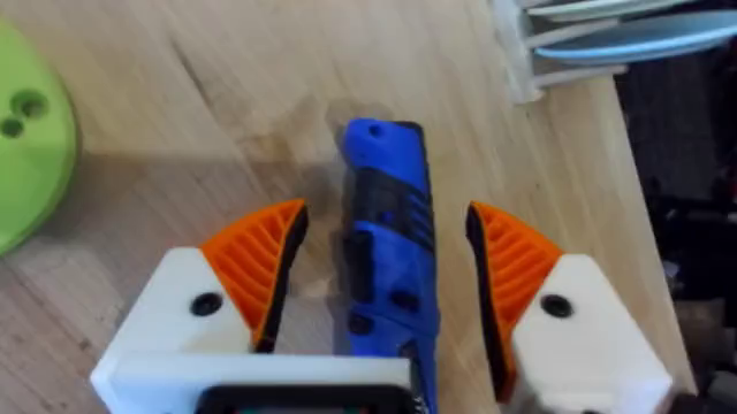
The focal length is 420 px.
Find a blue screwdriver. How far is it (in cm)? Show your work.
Position in the image: (386, 231)
Endpoints: (345, 268), (434, 264)
Size in the image = sqrt((434 - 345)**2 + (268 - 264)**2) = 89 px
True size ~ 4.4 cm
Distance = focal length * true size / size in the image = 420 * 4.4 / 89 = 20.8 cm
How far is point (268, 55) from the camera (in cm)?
20.2
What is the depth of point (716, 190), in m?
2.699
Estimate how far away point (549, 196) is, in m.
0.341
